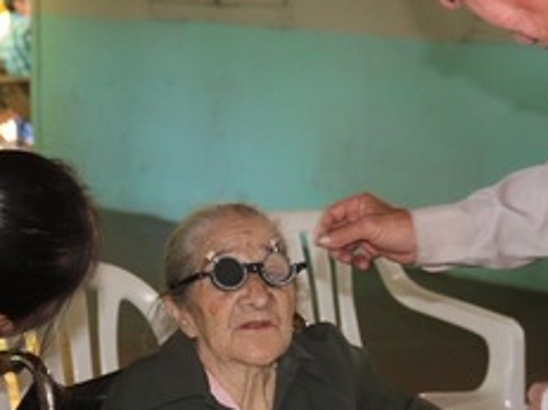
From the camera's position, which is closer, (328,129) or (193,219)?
(193,219)

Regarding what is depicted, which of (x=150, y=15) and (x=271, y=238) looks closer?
(x=271, y=238)

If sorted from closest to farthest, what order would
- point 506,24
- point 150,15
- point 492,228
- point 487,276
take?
1. point 506,24
2. point 492,228
3. point 487,276
4. point 150,15

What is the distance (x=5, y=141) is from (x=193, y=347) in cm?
937

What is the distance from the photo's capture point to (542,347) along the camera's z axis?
253 inches

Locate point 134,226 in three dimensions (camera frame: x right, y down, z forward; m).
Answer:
(-0.72, 0.11, 9.39)

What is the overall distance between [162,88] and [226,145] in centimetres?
60

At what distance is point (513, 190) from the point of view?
242 centimetres

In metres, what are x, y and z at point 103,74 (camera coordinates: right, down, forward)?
(-0.92, -0.70, 9.89)

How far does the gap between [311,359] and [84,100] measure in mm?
7626

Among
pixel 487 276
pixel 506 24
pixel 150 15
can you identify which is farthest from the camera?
pixel 150 15

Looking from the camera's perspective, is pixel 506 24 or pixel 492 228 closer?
pixel 506 24

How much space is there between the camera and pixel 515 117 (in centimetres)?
741

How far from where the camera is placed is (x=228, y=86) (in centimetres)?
905

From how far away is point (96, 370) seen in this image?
10.6 ft

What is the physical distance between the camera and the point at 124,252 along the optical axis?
8419mm

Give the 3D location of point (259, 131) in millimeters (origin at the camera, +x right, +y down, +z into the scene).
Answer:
(-69, -357, 8908)

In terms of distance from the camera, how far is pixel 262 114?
887cm

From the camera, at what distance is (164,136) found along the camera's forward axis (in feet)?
31.3

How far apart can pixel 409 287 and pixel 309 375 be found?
137cm

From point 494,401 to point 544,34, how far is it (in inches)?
80.3

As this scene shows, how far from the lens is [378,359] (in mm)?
6316

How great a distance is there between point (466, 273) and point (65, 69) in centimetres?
319
